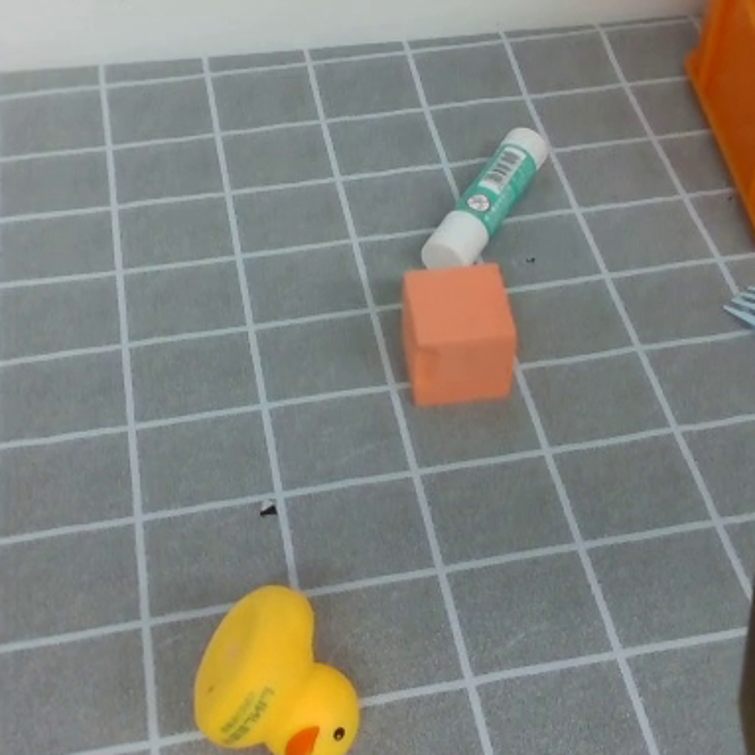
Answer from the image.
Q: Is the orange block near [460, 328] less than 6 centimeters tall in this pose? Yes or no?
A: Yes
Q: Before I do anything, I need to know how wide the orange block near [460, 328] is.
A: 4.0 centimeters
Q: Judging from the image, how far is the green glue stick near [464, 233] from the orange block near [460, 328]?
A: 7.0 centimeters
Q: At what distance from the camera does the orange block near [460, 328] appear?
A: 42.8 centimeters
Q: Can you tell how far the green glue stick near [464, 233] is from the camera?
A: 48.6 centimeters
